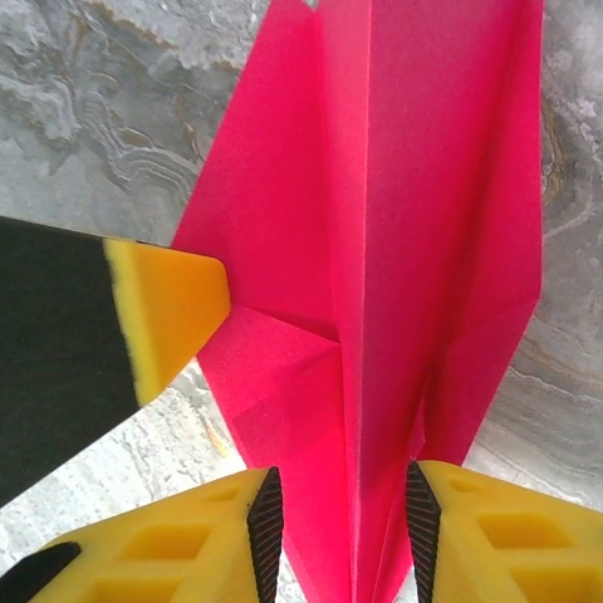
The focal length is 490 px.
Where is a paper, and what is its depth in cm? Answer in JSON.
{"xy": [366, 201], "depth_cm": 11.0}
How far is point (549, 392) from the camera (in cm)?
13.2
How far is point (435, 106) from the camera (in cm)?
11.0
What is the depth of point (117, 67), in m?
0.186
